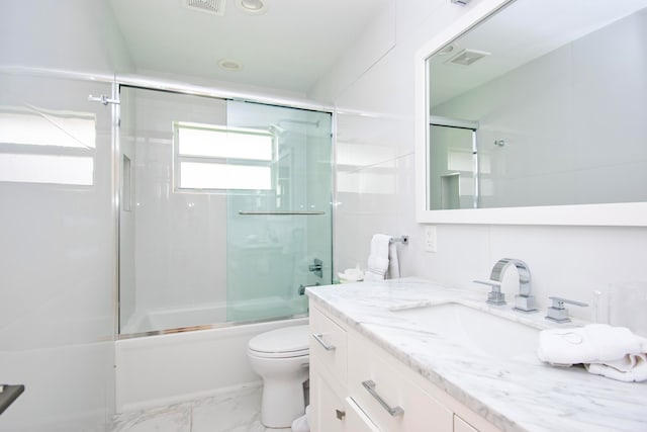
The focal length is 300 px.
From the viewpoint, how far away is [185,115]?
2.72m

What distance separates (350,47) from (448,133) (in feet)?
4.30

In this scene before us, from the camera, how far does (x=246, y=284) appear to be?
2311 millimetres

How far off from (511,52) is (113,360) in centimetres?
245

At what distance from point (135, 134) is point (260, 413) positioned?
232 centimetres

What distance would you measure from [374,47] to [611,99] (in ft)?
4.62

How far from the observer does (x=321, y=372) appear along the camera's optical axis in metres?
1.13

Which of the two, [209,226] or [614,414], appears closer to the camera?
[614,414]

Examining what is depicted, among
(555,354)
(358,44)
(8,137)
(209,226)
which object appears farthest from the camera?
(209,226)

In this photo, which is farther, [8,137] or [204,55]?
[204,55]

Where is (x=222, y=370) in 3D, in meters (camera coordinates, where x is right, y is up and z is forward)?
(-0.66, -1.02, 2.00)

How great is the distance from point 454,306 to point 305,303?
4.93 ft

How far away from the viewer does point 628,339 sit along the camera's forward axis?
0.55 m

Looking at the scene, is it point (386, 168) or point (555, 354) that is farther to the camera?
point (386, 168)

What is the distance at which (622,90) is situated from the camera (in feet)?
2.45

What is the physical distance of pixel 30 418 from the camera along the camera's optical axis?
0.86 m

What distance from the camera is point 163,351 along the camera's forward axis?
1881 mm

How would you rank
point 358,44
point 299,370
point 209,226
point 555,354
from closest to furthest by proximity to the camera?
point 555,354, point 299,370, point 358,44, point 209,226

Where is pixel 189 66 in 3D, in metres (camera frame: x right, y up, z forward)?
(-1.12, 1.26, 2.55)

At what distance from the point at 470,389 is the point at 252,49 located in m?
2.48

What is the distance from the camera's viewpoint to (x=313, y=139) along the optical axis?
8.18ft

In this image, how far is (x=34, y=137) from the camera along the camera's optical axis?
3.00ft

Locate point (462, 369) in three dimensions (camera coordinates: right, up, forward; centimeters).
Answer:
(26, -29, 57)
